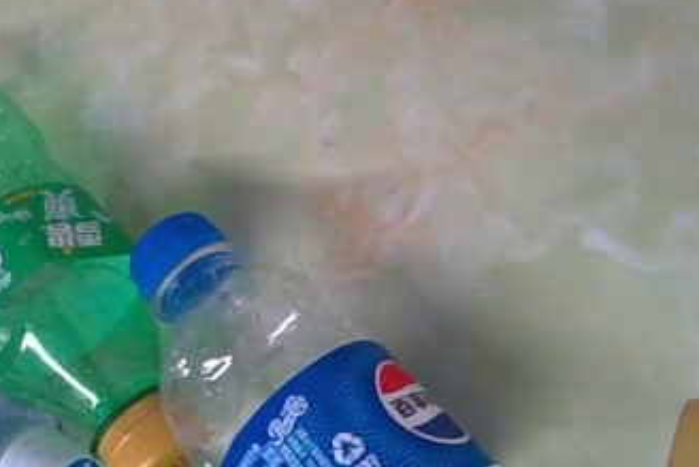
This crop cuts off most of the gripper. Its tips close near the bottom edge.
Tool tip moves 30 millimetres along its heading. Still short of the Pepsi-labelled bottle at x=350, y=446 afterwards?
yes
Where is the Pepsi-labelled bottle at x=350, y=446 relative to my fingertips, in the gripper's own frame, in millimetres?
right 23 millimetres, down 70 millimetres, forward 69 millimetres
